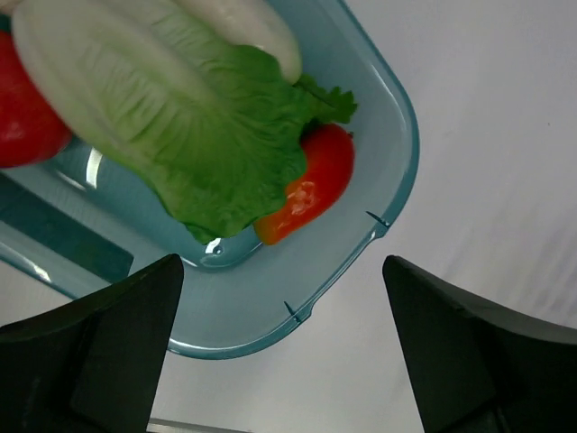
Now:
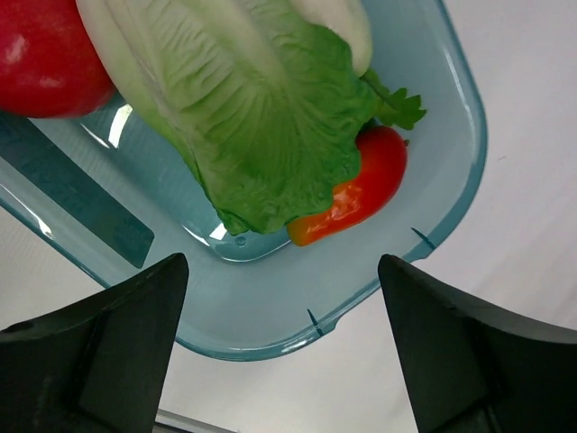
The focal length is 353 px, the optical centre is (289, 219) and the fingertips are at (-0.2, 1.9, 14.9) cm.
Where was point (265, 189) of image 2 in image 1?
[217, 197]
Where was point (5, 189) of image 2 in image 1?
out of view
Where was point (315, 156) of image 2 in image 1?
[260, 161]
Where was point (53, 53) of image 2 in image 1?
[8, 110]
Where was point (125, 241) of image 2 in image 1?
[106, 266]
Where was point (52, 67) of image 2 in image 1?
[10, 121]
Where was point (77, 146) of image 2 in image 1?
[51, 188]
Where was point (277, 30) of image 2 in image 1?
[202, 58]
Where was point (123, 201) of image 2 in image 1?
[99, 230]
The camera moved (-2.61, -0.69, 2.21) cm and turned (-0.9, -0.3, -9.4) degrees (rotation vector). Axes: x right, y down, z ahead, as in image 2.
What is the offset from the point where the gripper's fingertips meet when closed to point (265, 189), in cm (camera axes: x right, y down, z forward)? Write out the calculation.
In image 1: (217, 197)
Lens distortion: small
With the camera's turn undone = (217, 197) rotated by (0.9, 0.3, 9.4) degrees = (224, 180)
Shift in x = 224 − 265 = -41 px
Pixels from centre = 224 − 289 = -65 px
Depth = (focal length × move right − pixels from centre × move ahead) / shift = (353 × (-2.61) − (-65) × 2.21) / (-41) = (-921.33 − (-143.65)) / (-41) = -777.68 / (-41) = 19.0 cm
Right of the camera = (x − centre x) × depth / focal length = (265 − 289) × 19.0 / 353 = -1.3 cm
Down from the camera = (y − centre y) × depth / focal length = (189 − 219) × 19.0 / 353 = -1.6 cm
Offset = (right, down, depth) − fingertips = (-1.3, -1.6, 19.0) − (-0.2, 1.9, 14.9) = (-1.1, -3.5, 4.1) cm
Is that point where the fingertips would close? no
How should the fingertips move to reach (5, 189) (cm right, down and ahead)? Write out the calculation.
In image 1: out of view, so can't triangulate
Depth ≈ 17.8 cm
Right of the camera ≈ -14.6 cm
Down from the camera ≈ -1.5 cm
Offset = (right, down, depth) − fingertips = (-14.6, -1.5, 17.8) − (-0.2, 1.9, 14.9) = (-14.4, -3.4, 2.9) cm
Is that point where the fingertips would close? no
